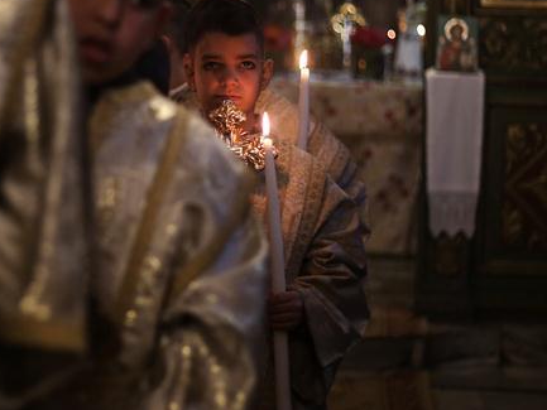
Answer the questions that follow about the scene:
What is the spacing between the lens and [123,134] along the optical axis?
2017mm

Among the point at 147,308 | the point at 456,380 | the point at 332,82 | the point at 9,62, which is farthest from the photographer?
the point at 332,82

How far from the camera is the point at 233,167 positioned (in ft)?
6.77

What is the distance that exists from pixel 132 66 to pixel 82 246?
59cm

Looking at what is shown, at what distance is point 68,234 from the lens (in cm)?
154

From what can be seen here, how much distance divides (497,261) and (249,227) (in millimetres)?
6464

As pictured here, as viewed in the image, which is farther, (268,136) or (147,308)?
(268,136)

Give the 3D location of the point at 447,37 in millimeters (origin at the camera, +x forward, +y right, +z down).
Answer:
(8233, 983, -950)

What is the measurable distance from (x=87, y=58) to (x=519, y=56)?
661 centimetres

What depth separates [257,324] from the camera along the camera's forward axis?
1988 millimetres

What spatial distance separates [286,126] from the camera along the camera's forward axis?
141 inches

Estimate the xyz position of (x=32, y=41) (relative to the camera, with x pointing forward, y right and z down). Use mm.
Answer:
(1546, -260, -177)

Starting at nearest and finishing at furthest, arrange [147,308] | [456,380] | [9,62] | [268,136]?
[9,62] < [147,308] < [268,136] < [456,380]

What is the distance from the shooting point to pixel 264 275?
203 cm

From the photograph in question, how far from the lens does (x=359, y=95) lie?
8.53 m

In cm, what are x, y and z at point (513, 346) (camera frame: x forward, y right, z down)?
(799, 129, 76)

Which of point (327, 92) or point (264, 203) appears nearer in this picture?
point (264, 203)

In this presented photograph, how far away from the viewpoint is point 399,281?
864cm

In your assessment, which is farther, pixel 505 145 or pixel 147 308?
pixel 505 145

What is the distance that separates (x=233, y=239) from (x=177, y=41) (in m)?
2.43

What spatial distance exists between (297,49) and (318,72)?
1.27ft

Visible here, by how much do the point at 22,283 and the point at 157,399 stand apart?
1.56 ft

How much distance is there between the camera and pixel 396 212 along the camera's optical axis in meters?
8.62
